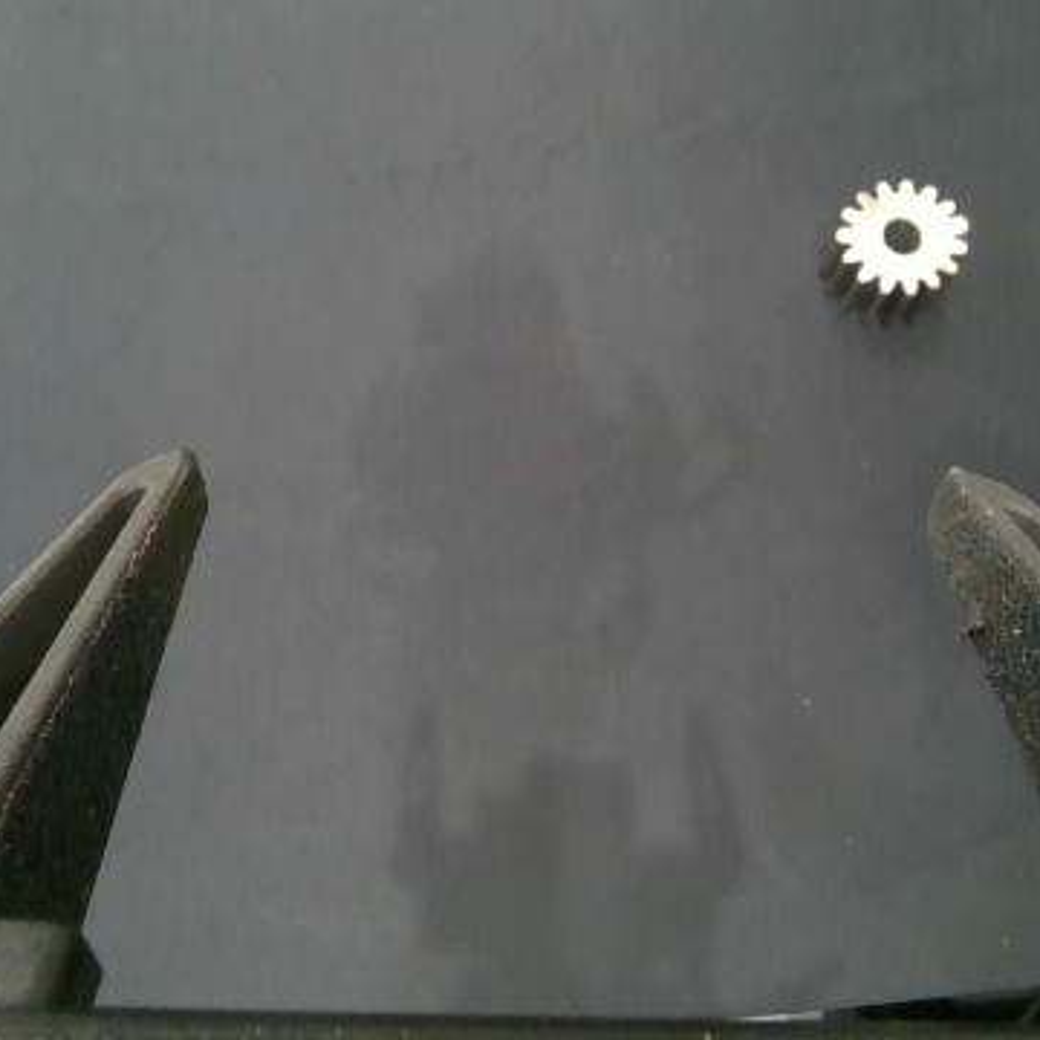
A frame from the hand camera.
1. To pick up the gear at column 899, row 247, how wide is it across?
The physical width of the gear at column 899, row 247 comes out to 2.1 inches.
2. Estimate how far from the lens the gear at column 899, row 247 is.
Seen from the camera, the gear at column 899, row 247 lies at a depth of 15.2 inches.
